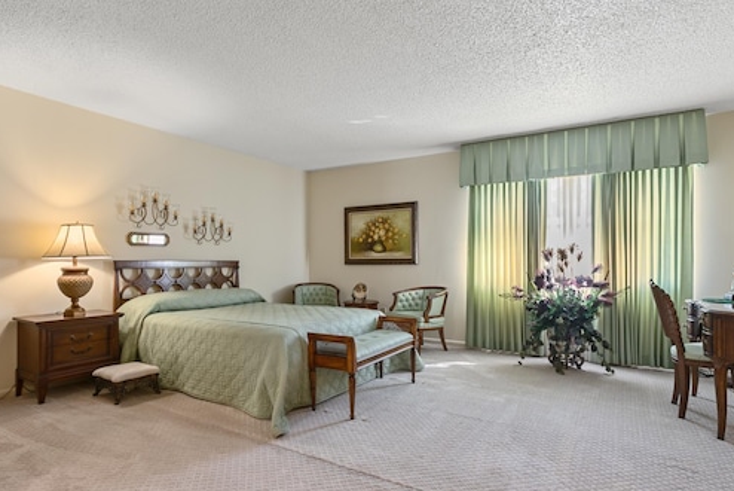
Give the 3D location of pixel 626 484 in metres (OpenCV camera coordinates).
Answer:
(1.30, 1.21, 2.20)

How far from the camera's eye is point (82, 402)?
327cm

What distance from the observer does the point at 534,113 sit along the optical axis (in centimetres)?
449

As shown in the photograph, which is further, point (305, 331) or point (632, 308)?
point (632, 308)

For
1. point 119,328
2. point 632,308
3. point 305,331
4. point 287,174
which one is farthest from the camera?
point 287,174

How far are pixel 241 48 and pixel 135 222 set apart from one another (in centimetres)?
244

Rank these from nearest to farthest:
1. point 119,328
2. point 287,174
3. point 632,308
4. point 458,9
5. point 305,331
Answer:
point 458,9 < point 305,331 < point 119,328 < point 632,308 < point 287,174

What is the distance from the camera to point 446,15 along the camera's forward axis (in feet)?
8.77

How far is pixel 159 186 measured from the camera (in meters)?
4.69

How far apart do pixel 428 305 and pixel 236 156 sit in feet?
10.4

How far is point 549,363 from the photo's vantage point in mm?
4802

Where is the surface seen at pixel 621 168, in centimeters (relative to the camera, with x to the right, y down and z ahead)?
(265, -79, 477)

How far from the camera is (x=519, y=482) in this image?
7.17ft

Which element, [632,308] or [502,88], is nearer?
[502,88]

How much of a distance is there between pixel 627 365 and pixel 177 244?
5.15 m

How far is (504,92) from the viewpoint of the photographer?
393 centimetres

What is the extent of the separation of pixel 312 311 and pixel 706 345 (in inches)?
119

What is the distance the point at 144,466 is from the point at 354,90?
3.15m

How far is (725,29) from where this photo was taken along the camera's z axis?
9.64 ft

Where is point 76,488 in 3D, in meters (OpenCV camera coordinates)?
(-1.45, 1.21, 1.98)

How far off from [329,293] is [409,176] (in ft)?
6.80

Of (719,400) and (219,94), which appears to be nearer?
(719,400)

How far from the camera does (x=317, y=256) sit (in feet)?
22.5
